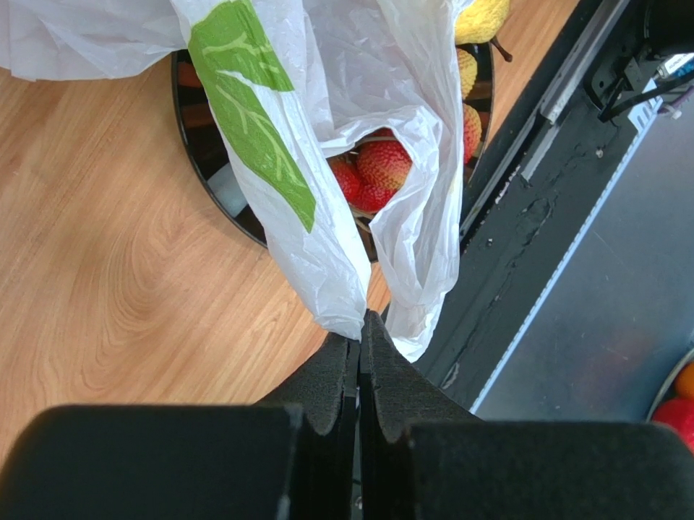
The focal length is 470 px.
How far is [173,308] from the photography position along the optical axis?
30.3cm

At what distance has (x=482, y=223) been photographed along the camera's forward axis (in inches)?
16.11

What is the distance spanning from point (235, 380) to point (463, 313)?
209 millimetres

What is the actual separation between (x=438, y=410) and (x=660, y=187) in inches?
22.31

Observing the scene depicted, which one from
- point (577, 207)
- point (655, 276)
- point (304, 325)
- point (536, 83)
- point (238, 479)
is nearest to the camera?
point (238, 479)

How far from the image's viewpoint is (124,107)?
26.2cm

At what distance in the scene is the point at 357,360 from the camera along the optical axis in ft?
0.348

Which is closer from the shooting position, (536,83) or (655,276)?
(536,83)

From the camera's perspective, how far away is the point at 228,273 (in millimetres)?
315

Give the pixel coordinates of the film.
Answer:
(327, 163)

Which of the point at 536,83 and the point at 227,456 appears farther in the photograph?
the point at 536,83

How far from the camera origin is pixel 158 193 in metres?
0.282

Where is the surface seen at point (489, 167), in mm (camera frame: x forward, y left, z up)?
(408, -125, 81)

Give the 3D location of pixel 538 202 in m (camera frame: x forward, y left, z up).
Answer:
(0.432, -0.179, 0.054)

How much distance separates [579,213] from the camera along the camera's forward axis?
1.520ft

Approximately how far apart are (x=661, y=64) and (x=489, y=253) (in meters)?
0.262

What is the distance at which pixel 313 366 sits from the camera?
0.099m

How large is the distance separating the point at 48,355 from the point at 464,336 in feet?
1.060
